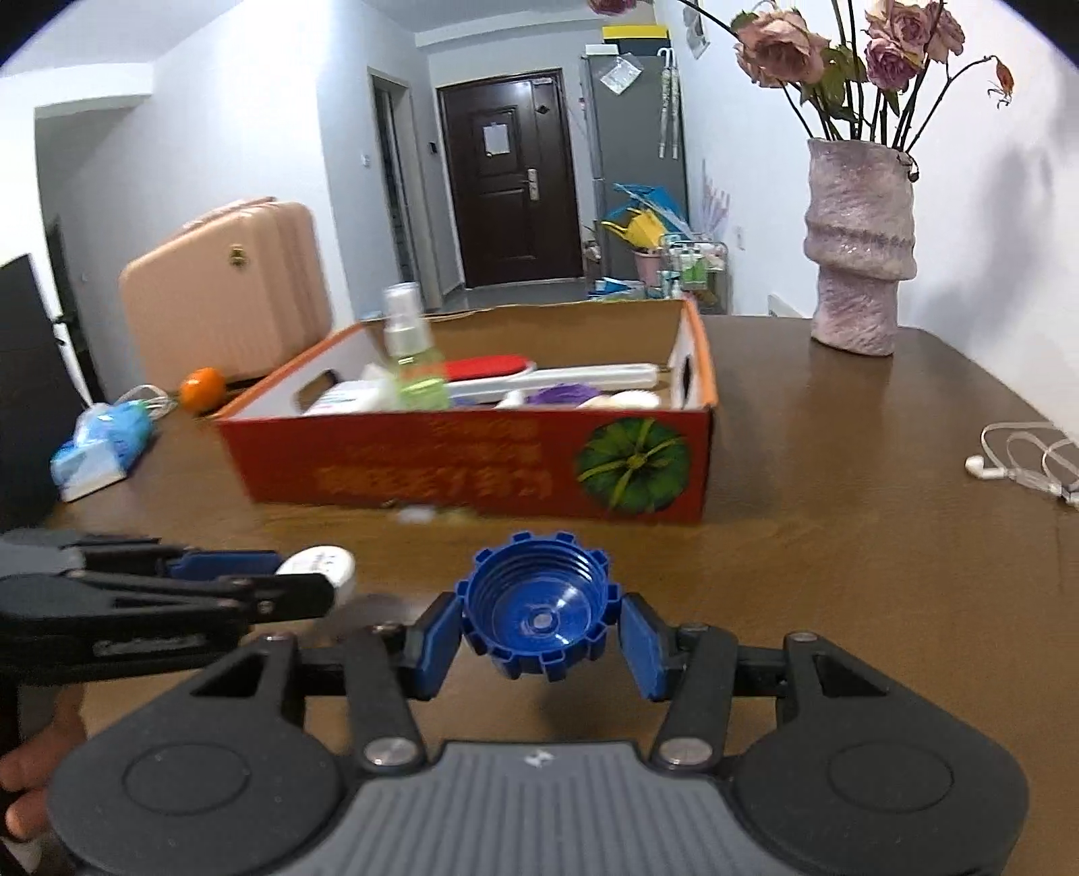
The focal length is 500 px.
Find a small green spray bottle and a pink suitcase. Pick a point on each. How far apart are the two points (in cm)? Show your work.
Small green spray bottle: at (417, 360), depth ≈ 28.4 cm
Pink suitcase: at (230, 296), depth ≈ 52.9 cm
Gap in the image plane ≈ 37.6 cm
Depth gap = 52.9 − 28.4 = 24.5 cm
Distance = √(gap in the image plane² + depth gap²) = √(37.6² + 24.5²) = 44.9 cm
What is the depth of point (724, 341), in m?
0.523
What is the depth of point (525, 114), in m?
3.731
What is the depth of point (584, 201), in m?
4.193
